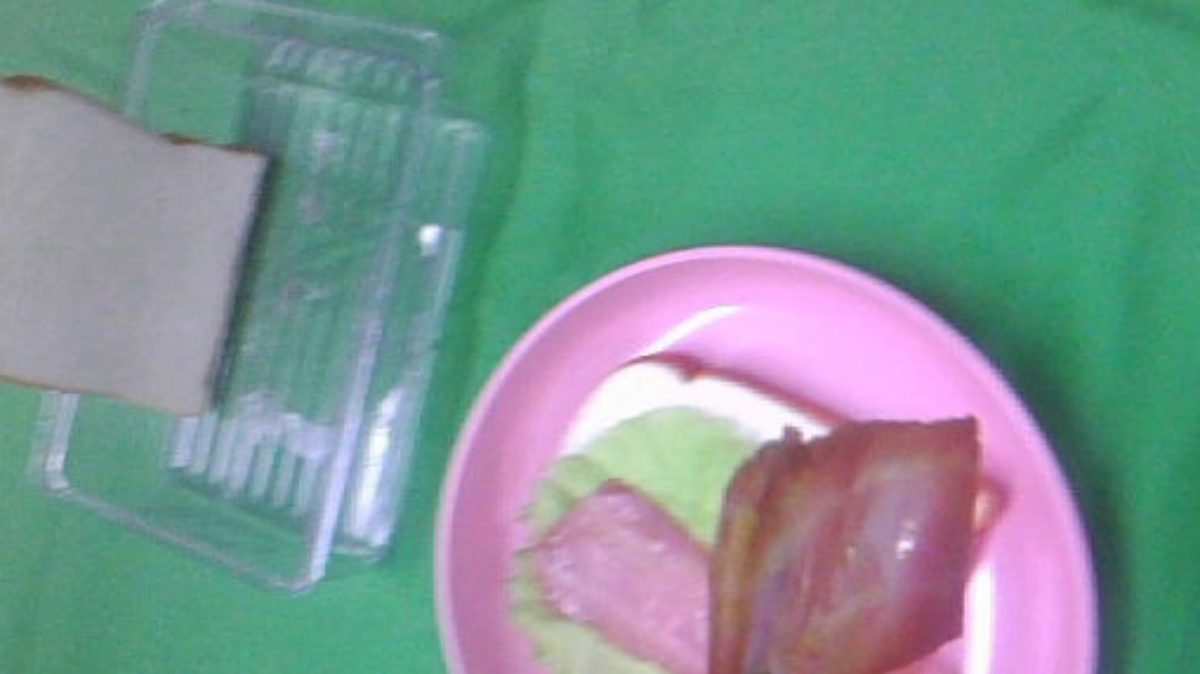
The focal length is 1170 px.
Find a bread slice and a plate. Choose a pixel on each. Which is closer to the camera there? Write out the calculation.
Bread slice: pixel (97, 229), depth ≈ 41.1 cm
Plate: pixel (800, 324), depth ≈ 36.5 cm
Comparison: 36.5 < 41.1
Closer to the camera: plate
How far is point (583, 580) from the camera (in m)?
0.371
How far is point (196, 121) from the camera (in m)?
0.477
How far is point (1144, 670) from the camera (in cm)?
33.0
